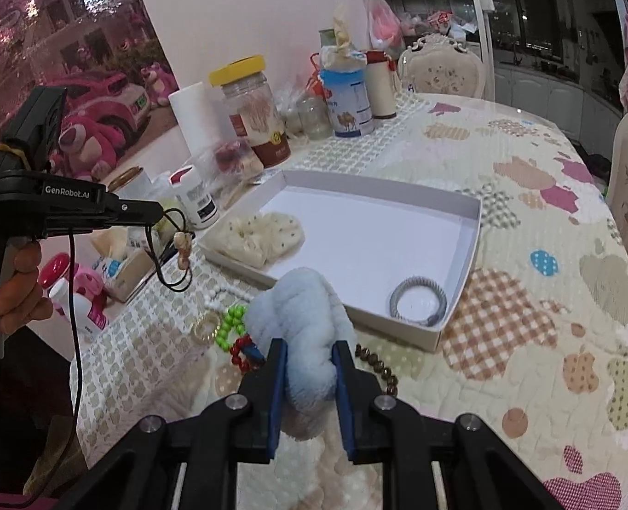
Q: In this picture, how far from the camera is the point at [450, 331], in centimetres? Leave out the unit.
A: 23.0
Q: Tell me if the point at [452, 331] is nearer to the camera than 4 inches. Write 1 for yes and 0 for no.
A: 0
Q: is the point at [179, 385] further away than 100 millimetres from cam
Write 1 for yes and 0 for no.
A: 1
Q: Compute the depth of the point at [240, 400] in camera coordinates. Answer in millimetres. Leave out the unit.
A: 72
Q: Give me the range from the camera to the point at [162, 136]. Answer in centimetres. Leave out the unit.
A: 50.9
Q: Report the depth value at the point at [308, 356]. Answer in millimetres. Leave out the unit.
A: 103
